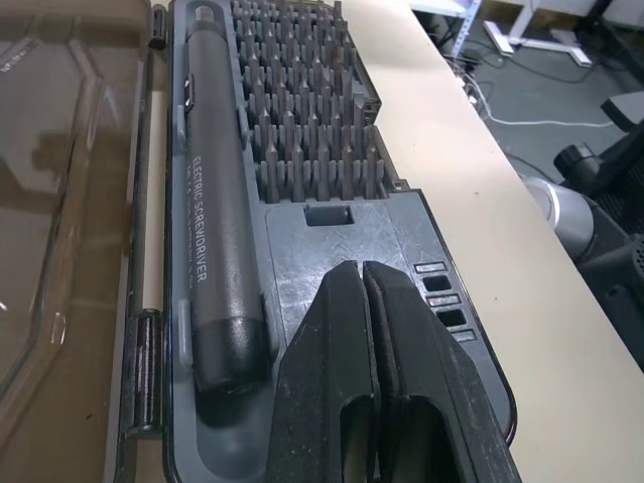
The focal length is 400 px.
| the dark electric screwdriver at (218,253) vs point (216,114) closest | the dark electric screwdriver at (218,253) |
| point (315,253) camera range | 113 millimetres |
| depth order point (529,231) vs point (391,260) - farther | point (529,231) |
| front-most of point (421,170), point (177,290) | point (177,290) |
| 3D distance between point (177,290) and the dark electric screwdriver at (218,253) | 13 millimetres |
